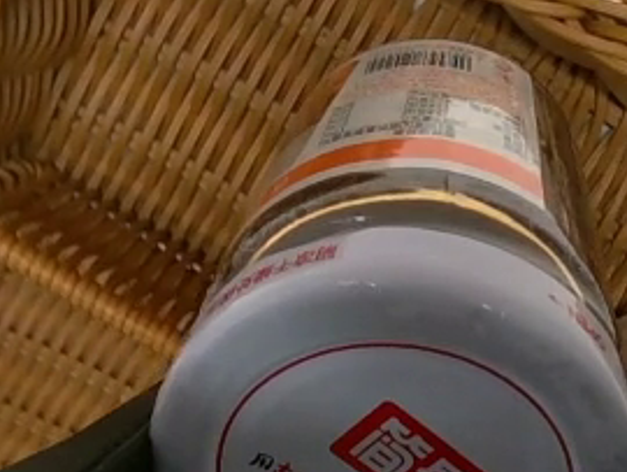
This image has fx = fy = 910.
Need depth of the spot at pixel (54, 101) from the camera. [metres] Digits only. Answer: 0.273
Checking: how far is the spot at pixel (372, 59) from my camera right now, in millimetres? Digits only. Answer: 184
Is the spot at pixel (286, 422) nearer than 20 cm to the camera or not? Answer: yes
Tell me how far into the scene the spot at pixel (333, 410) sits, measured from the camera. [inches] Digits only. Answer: 4.3
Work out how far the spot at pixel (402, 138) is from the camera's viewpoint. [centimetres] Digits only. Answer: 13.6
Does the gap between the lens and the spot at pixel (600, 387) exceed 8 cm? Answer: yes
